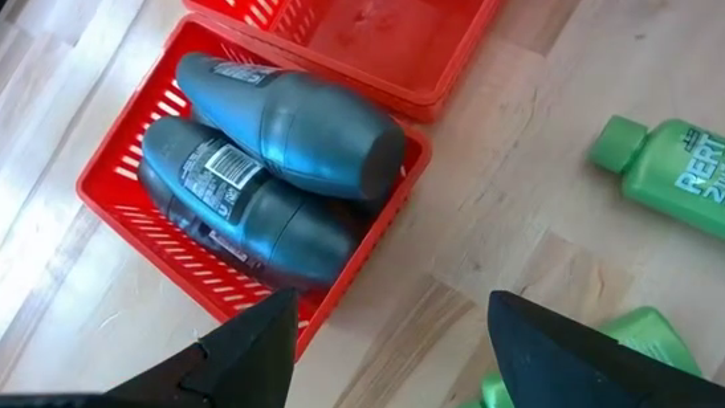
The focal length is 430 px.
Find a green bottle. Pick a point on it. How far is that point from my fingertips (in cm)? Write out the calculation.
Where the fingertips would meet: at (394, 307), depth ≈ 11.0 cm
Green bottle: at (695, 188), depth ≈ 18.8 cm
Ahead = object depth - fingertip depth = 18.8 - 11.0 = 7.8 cm
Right of the fingertips ≈ 14.1 cm
Down from the fingertips ≈ -3.8 cm
Distance = sqrt(ahead^2 + right^2 + down^2) = sqrt(7.8^2 + 14.1^2 + (-3.8)^2) = 16.6 cm
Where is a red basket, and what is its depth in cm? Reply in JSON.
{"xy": [126, 207], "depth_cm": 24.7}
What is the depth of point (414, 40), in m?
0.27
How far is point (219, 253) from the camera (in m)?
0.23
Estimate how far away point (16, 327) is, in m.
0.31
